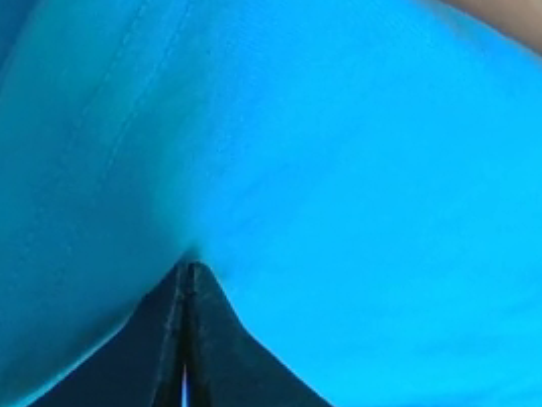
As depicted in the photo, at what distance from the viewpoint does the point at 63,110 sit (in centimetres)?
11.2

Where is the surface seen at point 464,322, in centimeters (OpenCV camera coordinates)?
(5.3, 3.3, 22.6)

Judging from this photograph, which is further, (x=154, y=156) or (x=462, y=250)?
(x=462, y=250)

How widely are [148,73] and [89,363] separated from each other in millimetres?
44

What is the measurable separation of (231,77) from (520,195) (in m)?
0.10

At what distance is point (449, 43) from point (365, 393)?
0.352ft

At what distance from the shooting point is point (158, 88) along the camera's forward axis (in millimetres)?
119

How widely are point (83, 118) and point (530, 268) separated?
0.506ft

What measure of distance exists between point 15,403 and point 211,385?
5.9 cm

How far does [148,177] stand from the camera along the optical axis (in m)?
0.13

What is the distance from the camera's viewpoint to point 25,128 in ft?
0.36

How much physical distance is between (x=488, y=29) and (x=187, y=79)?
69mm

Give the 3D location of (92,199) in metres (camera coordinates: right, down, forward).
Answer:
(-0.029, -0.001, 0.124)

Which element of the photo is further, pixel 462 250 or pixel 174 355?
pixel 462 250

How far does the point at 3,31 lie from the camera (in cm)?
10.1

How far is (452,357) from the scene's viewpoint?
0.23 m

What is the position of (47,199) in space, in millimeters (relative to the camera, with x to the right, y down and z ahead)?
(-34, -1, 119)

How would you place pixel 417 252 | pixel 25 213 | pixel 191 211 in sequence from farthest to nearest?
pixel 417 252 → pixel 191 211 → pixel 25 213

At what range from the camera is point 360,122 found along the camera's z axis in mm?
152

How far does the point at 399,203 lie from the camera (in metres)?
0.18

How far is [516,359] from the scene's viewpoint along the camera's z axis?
259 mm

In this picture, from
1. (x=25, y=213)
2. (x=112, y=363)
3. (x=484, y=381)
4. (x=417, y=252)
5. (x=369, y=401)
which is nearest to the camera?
(x=112, y=363)

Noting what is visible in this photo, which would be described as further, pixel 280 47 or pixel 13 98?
pixel 280 47
